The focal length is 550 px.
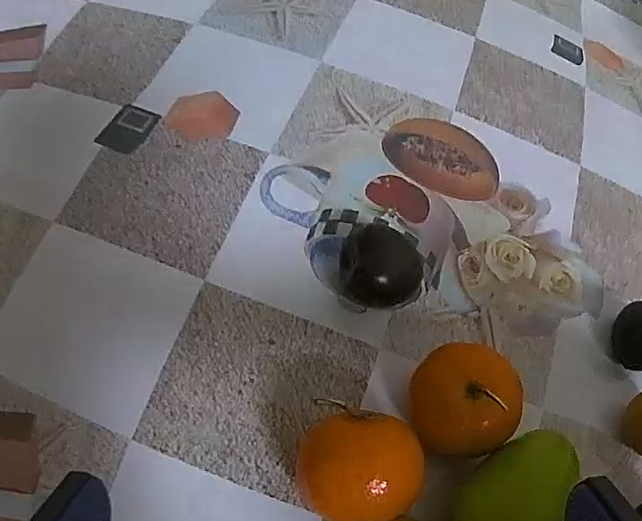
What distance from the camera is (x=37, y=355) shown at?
0.171 metres

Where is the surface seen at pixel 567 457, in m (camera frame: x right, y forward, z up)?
(0.079, 0.154, -0.061)

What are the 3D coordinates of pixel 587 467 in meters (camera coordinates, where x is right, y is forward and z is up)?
(0.100, 0.177, -0.076)

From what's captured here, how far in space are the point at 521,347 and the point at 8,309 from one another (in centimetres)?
19.2

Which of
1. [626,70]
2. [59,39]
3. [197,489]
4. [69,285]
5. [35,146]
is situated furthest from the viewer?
[626,70]

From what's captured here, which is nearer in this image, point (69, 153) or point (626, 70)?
point (69, 153)

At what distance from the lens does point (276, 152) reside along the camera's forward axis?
0.221 m

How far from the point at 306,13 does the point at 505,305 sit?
17.7cm

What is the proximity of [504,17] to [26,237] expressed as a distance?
278 millimetres

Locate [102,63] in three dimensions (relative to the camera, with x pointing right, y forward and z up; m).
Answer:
(-0.103, 0.235, 0.095)

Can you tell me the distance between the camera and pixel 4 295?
17.9 cm

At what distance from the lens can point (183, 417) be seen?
0.169 m

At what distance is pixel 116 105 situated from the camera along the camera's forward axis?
8.81 inches

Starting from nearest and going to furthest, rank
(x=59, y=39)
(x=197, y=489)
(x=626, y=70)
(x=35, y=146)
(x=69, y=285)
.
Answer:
(x=197, y=489) < (x=69, y=285) < (x=35, y=146) < (x=59, y=39) < (x=626, y=70)

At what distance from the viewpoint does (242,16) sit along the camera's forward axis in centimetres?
25.9

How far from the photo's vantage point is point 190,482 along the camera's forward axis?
0.523 ft

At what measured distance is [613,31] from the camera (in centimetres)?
31.4

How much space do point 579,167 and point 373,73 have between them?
0.108m

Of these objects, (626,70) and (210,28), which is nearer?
(210,28)

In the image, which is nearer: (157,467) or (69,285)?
(157,467)

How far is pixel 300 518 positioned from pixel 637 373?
149 mm

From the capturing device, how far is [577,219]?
229 millimetres

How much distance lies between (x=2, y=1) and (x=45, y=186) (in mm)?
151
